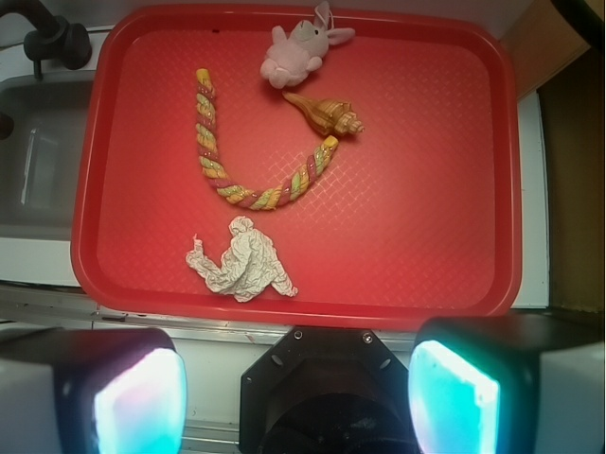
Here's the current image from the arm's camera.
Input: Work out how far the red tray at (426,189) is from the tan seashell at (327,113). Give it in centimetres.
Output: My estimate is 12.5 cm.
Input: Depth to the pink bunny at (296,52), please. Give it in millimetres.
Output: It's 304 mm away.
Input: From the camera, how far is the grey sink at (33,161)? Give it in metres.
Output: About 0.334 m from the camera.
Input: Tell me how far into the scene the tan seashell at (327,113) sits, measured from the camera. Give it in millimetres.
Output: It's roughly 304 mm from the lens.
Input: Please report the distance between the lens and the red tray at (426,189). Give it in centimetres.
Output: Roughly 31.2 cm.
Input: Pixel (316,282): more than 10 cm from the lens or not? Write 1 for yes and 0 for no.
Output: 1
